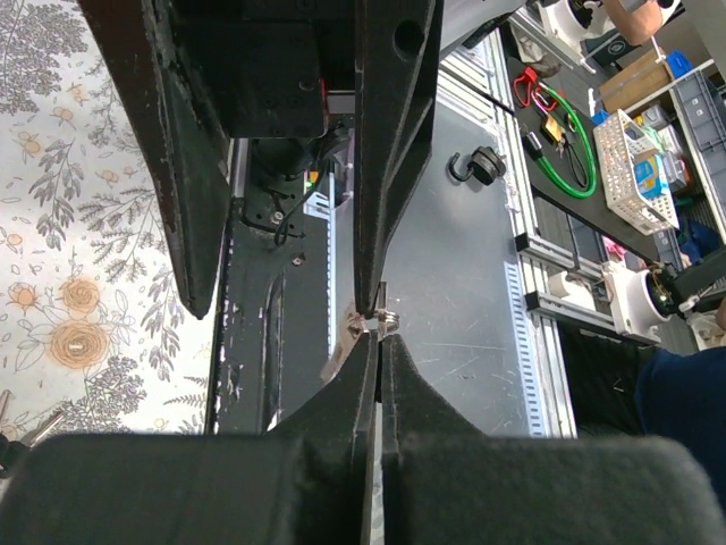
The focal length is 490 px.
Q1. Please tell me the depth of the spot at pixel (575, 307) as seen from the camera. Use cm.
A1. 85.1 cm

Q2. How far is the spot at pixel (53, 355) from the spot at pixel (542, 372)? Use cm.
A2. 65.9 cm

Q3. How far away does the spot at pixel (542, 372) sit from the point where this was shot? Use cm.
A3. 76.8 cm

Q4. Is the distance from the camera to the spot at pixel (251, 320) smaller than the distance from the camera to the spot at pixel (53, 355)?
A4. no

